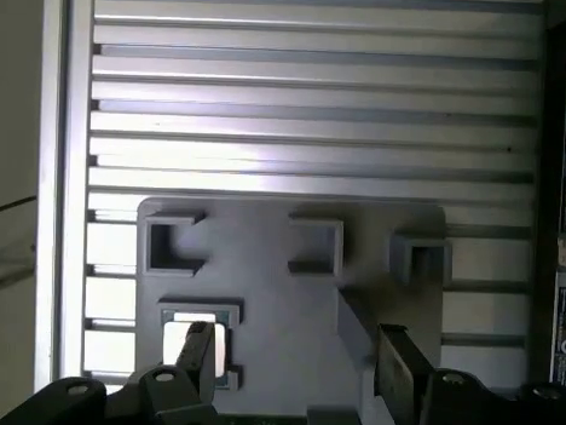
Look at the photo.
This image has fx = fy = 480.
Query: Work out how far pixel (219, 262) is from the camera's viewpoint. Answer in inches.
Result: It's about 13.3 inches away.
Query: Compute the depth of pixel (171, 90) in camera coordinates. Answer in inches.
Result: Somewhere near 13.1 inches.
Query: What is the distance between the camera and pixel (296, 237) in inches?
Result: Pixel (296, 237) sits about 13.3 inches away.
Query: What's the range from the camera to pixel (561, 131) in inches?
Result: About 12.7 inches from the camera.
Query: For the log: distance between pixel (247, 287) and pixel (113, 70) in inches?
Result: Around 7.1 inches.
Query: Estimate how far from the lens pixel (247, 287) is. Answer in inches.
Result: Around 13.4 inches.
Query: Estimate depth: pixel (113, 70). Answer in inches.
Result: Estimated at 13.0 inches.
